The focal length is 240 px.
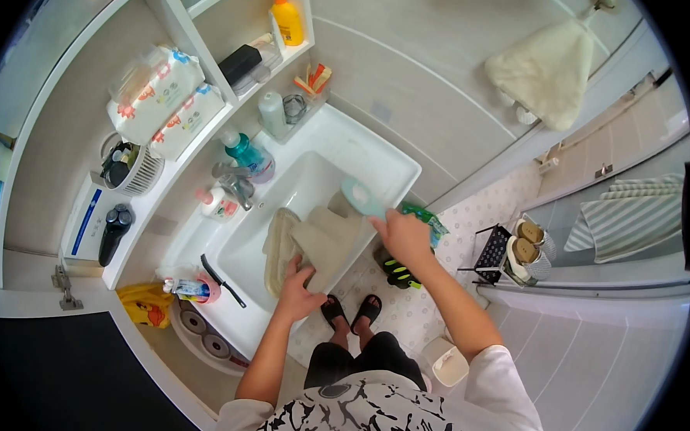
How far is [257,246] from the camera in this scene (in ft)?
2.609

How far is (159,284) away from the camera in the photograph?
0.612 metres

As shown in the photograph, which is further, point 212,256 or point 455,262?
point 455,262

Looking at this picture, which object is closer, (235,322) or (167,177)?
(167,177)

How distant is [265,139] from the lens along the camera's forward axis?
697 mm

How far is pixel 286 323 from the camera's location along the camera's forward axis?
1.426 feet

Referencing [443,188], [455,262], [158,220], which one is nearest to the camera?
[158,220]

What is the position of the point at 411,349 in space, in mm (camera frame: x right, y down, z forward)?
(449, 893, 1376)

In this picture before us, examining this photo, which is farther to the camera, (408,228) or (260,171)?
(260,171)

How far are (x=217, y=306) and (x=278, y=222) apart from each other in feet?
1.141

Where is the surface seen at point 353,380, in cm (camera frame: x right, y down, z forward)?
(2.8, 42.8, 51.4)

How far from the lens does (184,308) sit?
700mm

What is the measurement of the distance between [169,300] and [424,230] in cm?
85.3

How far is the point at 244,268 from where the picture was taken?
77.2 centimetres

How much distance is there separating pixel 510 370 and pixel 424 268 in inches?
9.98

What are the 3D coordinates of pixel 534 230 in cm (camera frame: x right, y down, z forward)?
(86.0, 6.9, 83.4)

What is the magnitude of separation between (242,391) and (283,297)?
22.7cm

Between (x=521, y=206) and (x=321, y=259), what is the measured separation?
189.8cm

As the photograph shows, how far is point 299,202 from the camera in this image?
0.864 metres

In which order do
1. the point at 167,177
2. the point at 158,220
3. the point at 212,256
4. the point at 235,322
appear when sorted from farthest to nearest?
the point at 212,256 > the point at 235,322 > the point at 158,220 > the point at 167,177

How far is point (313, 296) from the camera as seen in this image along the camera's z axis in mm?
465

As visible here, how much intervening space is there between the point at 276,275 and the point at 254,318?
157 mm

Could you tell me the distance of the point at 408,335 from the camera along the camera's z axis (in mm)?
1390
